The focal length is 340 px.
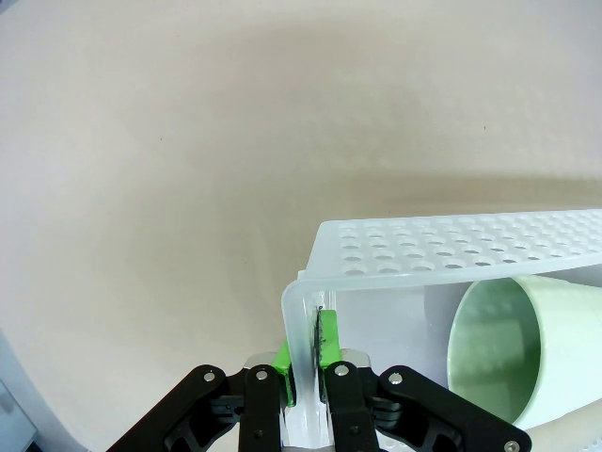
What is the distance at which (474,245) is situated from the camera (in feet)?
0.389

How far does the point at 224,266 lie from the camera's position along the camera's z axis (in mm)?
210

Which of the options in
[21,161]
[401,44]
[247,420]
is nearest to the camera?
[247,420]

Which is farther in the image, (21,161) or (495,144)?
(21,161)

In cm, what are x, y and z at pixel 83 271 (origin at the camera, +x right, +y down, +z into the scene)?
(-17.7, 3.3, 23.7)

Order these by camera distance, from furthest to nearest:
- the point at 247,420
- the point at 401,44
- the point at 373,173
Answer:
the point at 373,173, the point at 401,44, the point at 247,420

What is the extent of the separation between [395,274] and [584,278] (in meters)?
0.169

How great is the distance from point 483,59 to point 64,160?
0.272 meters

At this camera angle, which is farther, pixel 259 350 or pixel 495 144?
pixel 259 350

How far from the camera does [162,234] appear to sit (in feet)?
0.687

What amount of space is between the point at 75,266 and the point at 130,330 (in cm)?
7.0

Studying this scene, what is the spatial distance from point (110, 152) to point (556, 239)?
0.811 feet

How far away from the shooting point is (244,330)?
0.227 metres

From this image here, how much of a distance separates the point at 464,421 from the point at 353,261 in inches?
2.47

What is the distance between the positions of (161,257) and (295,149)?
11.7cm

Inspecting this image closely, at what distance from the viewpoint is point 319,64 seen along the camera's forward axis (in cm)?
15.7

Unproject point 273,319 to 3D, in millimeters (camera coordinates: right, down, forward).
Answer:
(-18, 58, 219)

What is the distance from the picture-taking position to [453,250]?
0.115 metres

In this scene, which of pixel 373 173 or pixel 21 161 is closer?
pixel 373 173

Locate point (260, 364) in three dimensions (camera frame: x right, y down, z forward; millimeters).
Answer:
(-13, 44, 107)

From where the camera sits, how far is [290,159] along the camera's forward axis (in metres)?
0.179

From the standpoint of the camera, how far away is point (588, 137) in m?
0.143

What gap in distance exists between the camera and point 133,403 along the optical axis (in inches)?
11.57
